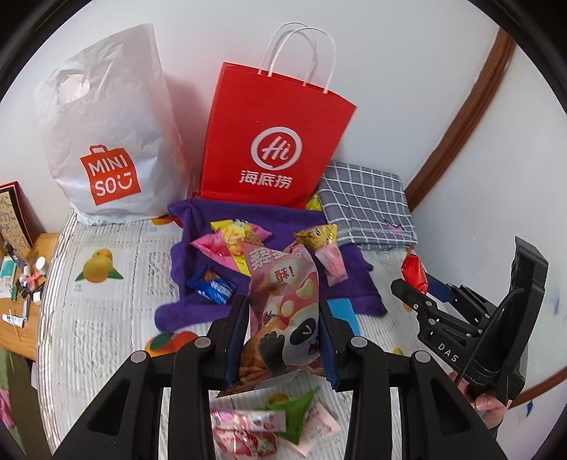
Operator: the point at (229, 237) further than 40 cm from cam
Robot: no
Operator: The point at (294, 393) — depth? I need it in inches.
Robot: 9.8 in
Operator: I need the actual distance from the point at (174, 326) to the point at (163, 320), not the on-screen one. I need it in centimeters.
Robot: 1.9 cm
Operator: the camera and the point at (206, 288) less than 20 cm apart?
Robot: no
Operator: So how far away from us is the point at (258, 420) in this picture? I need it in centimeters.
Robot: 18.4 cm
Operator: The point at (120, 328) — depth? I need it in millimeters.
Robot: 220 mm
